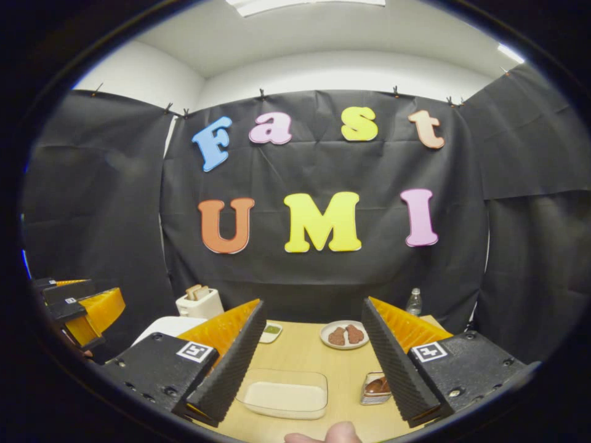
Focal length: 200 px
camera depth of point x=164, y=256 (inches) = 34.2
depth at point x=452, y=304 (inches) = 28.2
point x=387, y=179 distance to camera (inches) = 34.1
sensor-to-point x=265, y=258 distance (inches) = 35.8
point x=226, y=138 camera range (inches) = 37.6
